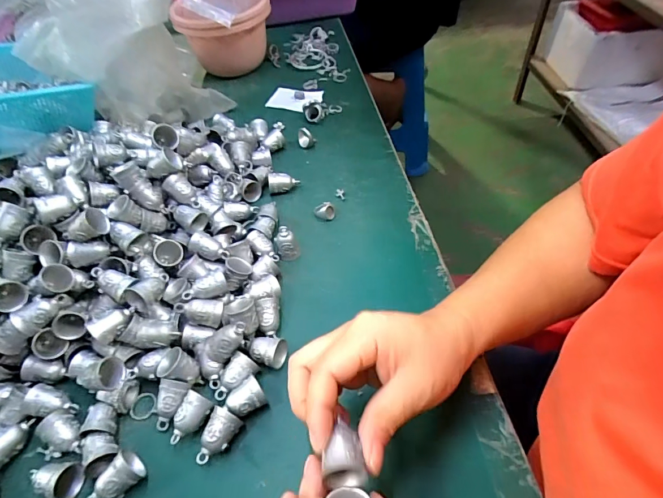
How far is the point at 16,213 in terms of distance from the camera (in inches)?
13.28

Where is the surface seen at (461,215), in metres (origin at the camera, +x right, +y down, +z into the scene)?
(0.460, -0.119, 1.426)

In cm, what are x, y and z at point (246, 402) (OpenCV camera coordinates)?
(-6.4, 11.5, 30.0)

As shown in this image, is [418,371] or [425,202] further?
[425,202]

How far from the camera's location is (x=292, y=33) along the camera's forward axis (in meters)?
0.725

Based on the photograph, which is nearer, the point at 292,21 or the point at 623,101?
the point at 292,21

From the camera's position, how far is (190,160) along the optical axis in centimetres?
45.1

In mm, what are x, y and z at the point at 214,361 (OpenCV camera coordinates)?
(-94, 91, 325)

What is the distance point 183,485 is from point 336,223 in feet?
0.896

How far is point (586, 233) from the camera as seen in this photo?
303 millimetres

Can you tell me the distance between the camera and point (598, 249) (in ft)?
0.921

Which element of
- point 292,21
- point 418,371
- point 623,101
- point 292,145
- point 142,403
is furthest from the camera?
point 623,101

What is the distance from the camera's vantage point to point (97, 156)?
1.252ft

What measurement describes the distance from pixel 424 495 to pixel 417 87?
1261mm

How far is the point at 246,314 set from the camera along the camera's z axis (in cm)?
33.1

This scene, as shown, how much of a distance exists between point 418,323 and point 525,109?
1685mm

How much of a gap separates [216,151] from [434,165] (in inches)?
47.73

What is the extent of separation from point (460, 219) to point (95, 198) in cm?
124.2

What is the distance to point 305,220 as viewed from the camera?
44.4 centimetres

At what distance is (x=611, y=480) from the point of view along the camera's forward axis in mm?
188

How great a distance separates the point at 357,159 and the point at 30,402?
1.314 ft

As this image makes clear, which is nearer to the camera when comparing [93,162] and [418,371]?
[418,371]

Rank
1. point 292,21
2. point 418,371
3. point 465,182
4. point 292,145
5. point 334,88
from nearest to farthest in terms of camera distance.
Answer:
point 418,371, point 292,145, point 334,88, point 292,21, point 465,182
